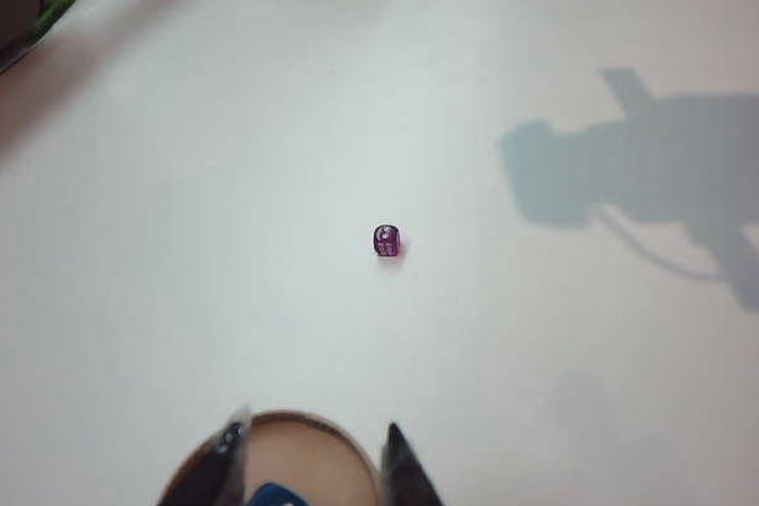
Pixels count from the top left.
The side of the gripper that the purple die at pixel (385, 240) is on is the right.
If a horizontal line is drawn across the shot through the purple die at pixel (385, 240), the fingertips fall below it.
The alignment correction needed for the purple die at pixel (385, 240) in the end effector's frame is 0.016 m right and 0.068 m down.
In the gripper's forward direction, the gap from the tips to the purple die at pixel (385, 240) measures 0.177 m.
